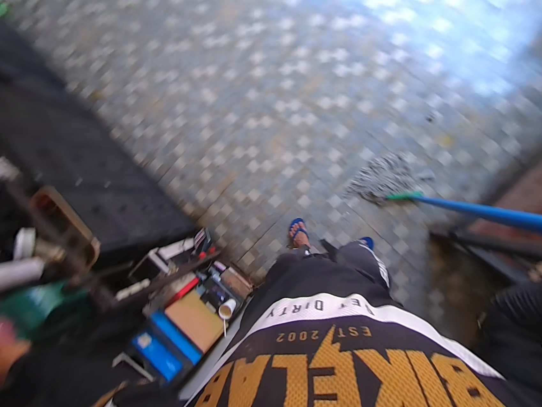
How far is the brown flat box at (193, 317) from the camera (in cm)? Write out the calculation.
Opposite edges: (177, 300), (215, 342)
Real span ≈ 27.0 cm
Apparent span = sqrt((215 - 177)^2 + (342 - 300)^2) = 57 px
Focal length ≈ 230 px
Distance from the camera = focal length * real span / apparent span = 230 * 27.0 / 57 = 108.9 cm
